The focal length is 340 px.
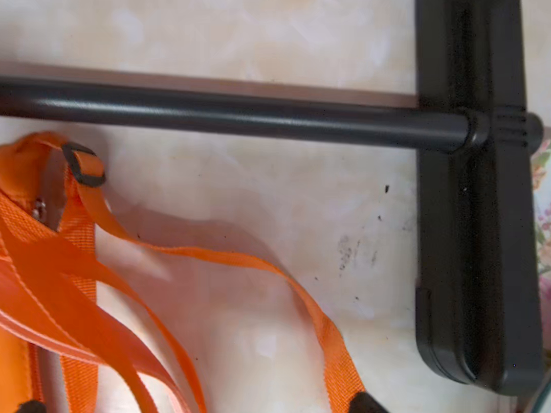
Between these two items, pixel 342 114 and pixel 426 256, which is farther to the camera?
pixel 426 256

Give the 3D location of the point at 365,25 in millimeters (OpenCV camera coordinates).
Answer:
(51, -104, 235)

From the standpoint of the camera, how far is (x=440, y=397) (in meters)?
0.209

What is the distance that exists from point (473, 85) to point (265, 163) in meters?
0.110

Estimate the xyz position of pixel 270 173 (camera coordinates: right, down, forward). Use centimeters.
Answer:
(-0.5, -1.8, 20.3)

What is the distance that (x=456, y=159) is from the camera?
204 mm

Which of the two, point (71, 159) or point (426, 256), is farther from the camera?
point (426, 256)

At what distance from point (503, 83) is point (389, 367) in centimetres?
14.7

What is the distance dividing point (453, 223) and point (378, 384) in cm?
8.9

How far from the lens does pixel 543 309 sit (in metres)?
0.231

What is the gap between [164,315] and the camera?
174 mm

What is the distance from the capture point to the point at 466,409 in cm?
21.1

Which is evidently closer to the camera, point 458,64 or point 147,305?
point 147,305

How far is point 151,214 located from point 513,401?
8.20 inches

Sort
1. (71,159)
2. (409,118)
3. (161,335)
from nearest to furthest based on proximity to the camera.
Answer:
1. (71,159)
2. (161,335)
3. (409,118)

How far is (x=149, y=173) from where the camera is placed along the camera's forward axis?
7.24 inches

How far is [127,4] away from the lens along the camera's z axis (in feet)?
0.652

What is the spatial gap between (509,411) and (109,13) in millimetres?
300

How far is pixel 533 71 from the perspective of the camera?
25.8cm

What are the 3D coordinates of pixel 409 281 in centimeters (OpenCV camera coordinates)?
(7.2, 4.0, 21.5)

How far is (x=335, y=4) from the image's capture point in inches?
9.15

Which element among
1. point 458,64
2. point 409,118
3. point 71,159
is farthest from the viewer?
point 458,64

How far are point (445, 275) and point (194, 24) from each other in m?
0.192
